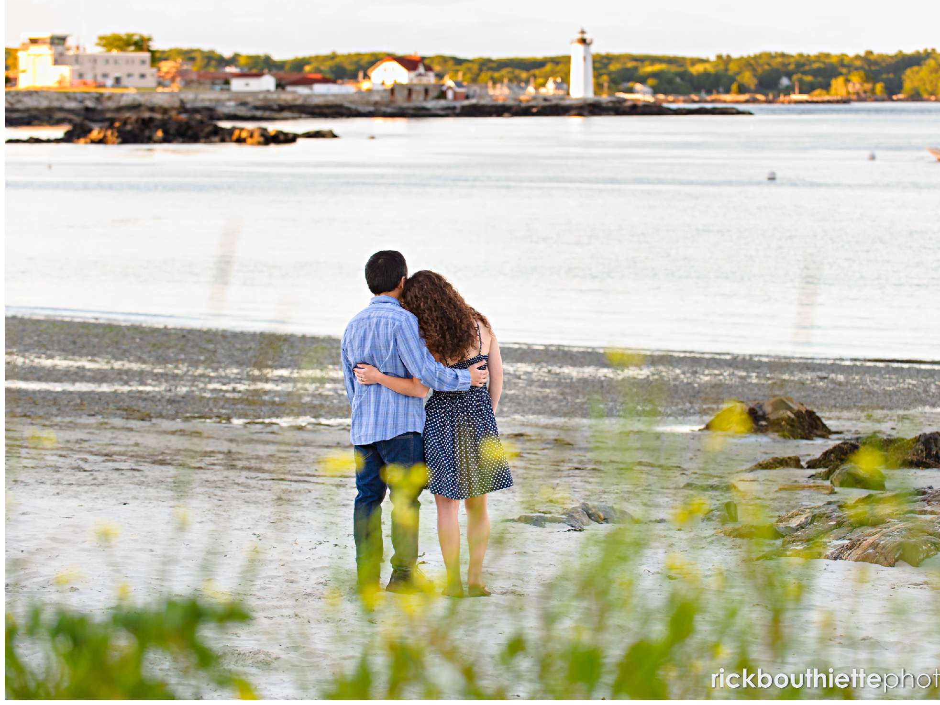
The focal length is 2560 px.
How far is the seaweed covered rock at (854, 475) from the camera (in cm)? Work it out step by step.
Edge pixels: (829, 476), (885, 480)
Real size ~ 36.2 cm
Size in pixels = sqrt((885 - 829)**2 + (480 - 476)**2) = 56 px
Distance from the camera = focal length * real size / size in pixels = 2560 * 36.2 / 56 = 1654.9 cm
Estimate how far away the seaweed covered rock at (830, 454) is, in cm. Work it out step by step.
Edge pixels: (810, 468), (857, 441)
Real size ~ 39.0 cm
Size in pixels = sqrt((857 - 810)**2 + (468 - 441)**2) = 54 px
Distance from the camera = focal length * real size / size in pixels = 2560 * 39.0 / 54 = 1848.9 cm
